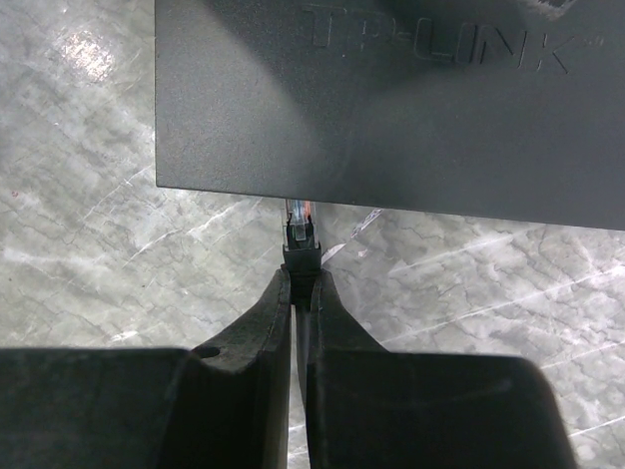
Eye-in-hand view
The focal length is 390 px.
Please determine whether pixel column 124, row 360 is closer to the camera than pixel column 581, row 347.
=> Yes.
How far is pixel column 438, row 260 from me, looking through this camera? Tell me briefly.
=> 153 mm from the camera.
What depth would a depth sensor at the camera report for pixel column 151, row 225? Answer in a sentence.
=> It's 150 mm away.
